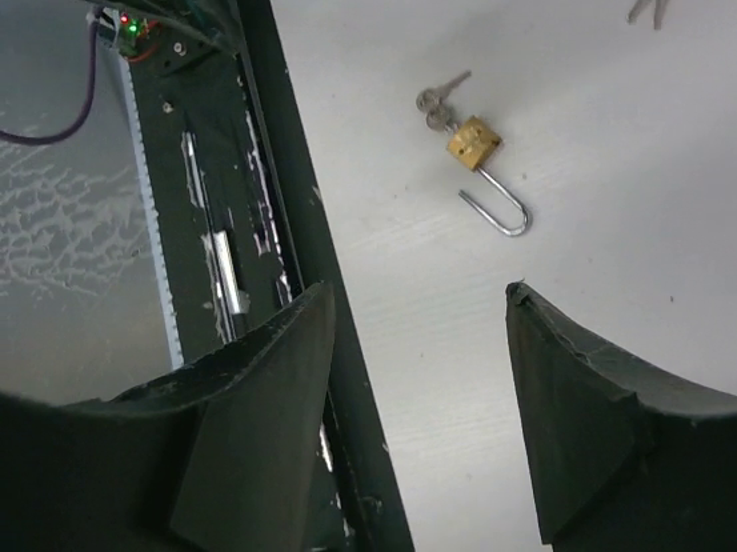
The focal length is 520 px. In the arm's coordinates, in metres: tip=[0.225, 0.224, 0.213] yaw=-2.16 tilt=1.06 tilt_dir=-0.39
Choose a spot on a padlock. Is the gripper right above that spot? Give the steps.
Padlock: at (475, 142)
Spot straight below the gripper: (527, 299)
Error right in the picture ≈ -0.030 m
Error up in the picture ≈ 0.105 m
Picture right, in the arm's axes = (cos(yaw), sin(yaw)) = (cos(-2.16), sin(-2.16)) = (-0.556, -0.831)
Picture up, in the arm's axes = (-sin(yaw), cos(yaw)) = (0.831, -0.556)
Move = error right × picture right + error up × picture up = -0.030 × (-0.556, -0.831) + 0.105 × (0.831, -0.556) = (0.104, -0.033) m
Target = tip + move = (0.225, 0.224) + (0.104, -0.033) = (0.329, 0.191) m
Length of the move = √(0.104² + (-0.033)²) = 0.109 m
Lined up (within 0.02 m)? 0.109 ≥ 0.02, so no
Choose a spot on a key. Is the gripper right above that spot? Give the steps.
Key: at (431, 98)
Spot straight below the gripper: (527, 299)
Error right in the picture ≈ -0.064 m
Error up in the picture ≈ 0.144 m
Picture right, in the arm's axes = (cos(yaw), sin(yaw)) = (cos(-2.16), sin(-2.16)) = (-0.556, -0.831)
Picture up, in the arm's axes = (-sin(yaw), cos(yaw)) = (0.831, -0.556)
Move = error right × picture right + error up × picture up = -0.064 × (-0.556, -0.831) + 0.144 × (0.831, -0.556) = (0.155, -0.027) m
Target = tip + move = (0.225, 0.224) + (0.155, -0.027) = (0.380, 0.197) m
Length of the move = √(0.155² + (-0.027)²) = 0.157 m
Lined up (within 0.02 m)? 0.157 ≥ 0.02, so no
